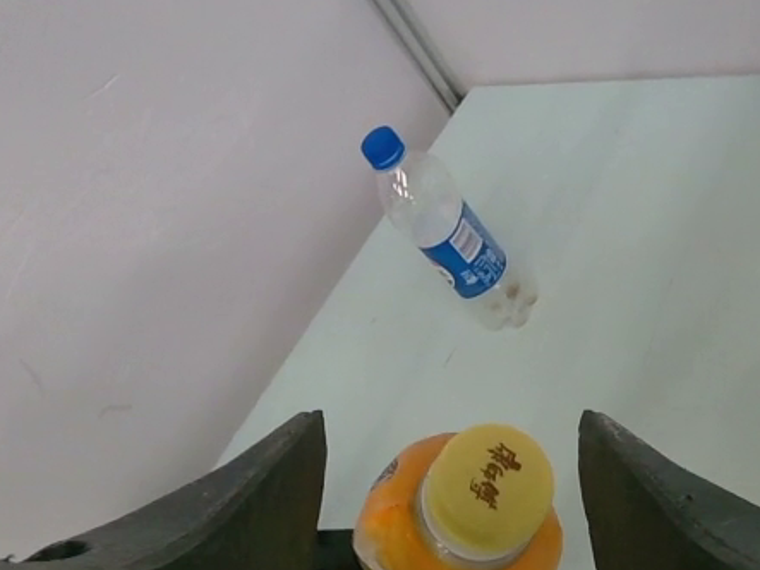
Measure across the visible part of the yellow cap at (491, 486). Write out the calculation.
True size: about 3.5 cm
Edges: (450, 549), (526, 435)
Size in pixels = sqrt((526 - 450)^2 + (549 - 435)^2) = 137 px
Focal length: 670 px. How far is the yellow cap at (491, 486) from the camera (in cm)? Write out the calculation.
Distance = focal length * true size / size in pixels = 670 * 3.5 / 137 = 17.1 cm
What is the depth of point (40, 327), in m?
0.696
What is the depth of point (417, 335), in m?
0.735
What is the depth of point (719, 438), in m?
0.497
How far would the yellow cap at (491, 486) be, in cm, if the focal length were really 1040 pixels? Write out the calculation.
Distance = focal length * true size / size in pixels = 1040 * 3.5 / 137 = 26.6 cm
